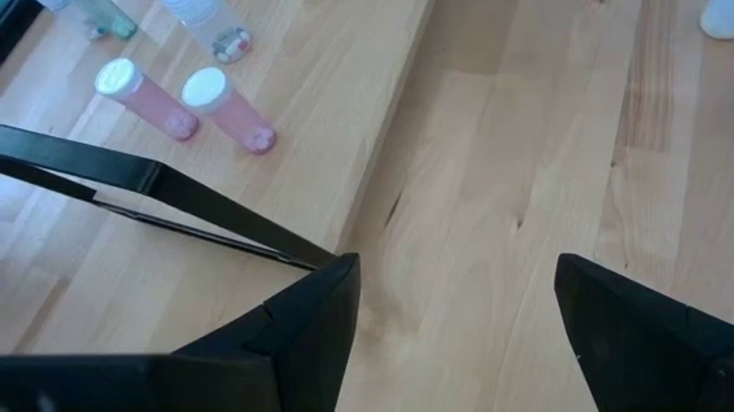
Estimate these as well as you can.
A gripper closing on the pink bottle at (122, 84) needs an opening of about 2.4 centimetres.
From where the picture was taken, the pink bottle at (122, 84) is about 24.9 centimetres away.
